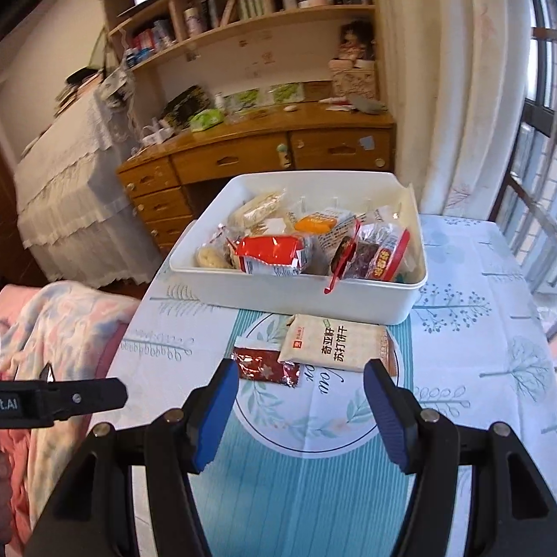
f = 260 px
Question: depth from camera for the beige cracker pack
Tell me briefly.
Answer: That's 28.6 centimetres.

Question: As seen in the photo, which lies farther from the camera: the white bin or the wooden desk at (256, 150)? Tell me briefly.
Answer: I'd go with the wooden desk.

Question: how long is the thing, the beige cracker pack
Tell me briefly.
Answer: 12.9 centimetres or so.

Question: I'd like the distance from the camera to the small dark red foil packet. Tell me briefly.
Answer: Roughly 29.0 centimetres from the viewpoint.

